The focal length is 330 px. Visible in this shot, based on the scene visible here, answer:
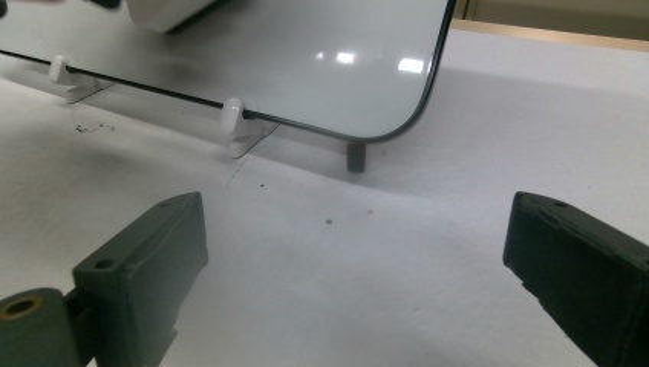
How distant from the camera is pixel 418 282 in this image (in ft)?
0.474

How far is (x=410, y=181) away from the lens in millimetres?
189

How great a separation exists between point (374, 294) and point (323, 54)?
0.401 feet

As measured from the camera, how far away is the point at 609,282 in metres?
0.066

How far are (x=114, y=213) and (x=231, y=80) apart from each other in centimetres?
9.9

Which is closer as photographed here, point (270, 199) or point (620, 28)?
point (270, 199)

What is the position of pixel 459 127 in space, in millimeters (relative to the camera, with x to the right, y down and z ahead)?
(91, -37, 223)

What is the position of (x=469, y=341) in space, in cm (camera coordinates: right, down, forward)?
(5.5, 6.1, 12.6)

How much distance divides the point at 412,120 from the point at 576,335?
10.8 centimetres

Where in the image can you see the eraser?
[164,12]

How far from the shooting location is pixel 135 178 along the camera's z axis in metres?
0.199

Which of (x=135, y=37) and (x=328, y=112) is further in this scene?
(x=135, y=37)

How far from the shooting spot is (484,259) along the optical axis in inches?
5.97

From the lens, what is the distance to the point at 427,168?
0.196 metres

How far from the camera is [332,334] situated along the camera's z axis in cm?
13.0

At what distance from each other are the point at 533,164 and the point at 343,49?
0.425 feet

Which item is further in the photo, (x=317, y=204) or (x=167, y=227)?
(x=317, y=204)

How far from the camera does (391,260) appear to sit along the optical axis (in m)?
0.153
